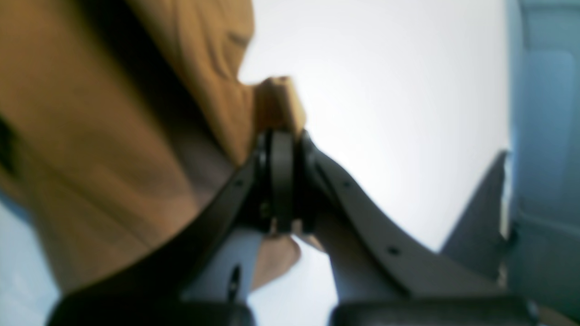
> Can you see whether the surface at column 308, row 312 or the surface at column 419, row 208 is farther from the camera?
The surface at column 419, row 208
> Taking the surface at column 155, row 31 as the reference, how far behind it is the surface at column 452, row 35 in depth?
Approx. 23.5 centimeters
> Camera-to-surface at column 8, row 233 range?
Approx. 12.4 centimeters
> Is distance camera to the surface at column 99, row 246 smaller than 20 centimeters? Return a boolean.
True
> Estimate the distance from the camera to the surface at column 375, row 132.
Approx. 29.8 centimeters
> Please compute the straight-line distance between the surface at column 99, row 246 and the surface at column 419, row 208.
Approx. 42.9 centimeters
